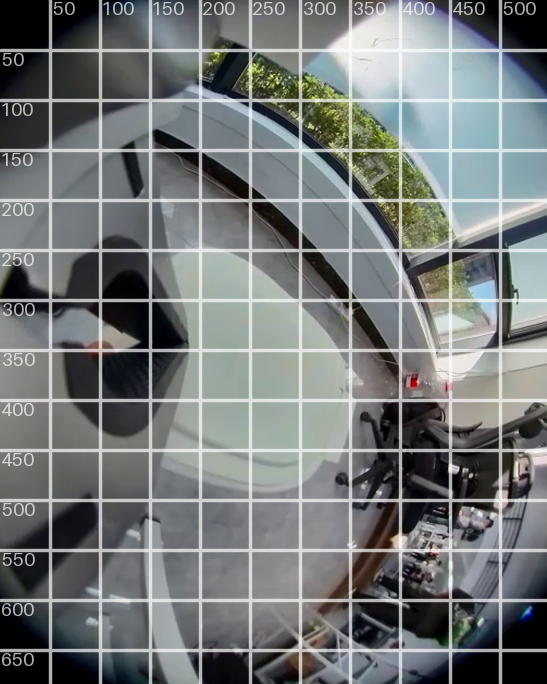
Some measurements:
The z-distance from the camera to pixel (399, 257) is 81.8 cm.
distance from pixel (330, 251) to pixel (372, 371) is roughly 84.0 cm
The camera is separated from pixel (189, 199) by 56.2 cm.
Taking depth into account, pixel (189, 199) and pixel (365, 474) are 164.3 cm apart.
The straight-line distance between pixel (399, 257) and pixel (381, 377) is 86.5 cm.
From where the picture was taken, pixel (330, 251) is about 77.8 cm away.
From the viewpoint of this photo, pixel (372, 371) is 105.6 cm away.
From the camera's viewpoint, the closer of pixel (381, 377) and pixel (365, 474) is pixel (365, 474).
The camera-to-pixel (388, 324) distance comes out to 93.0 cm.
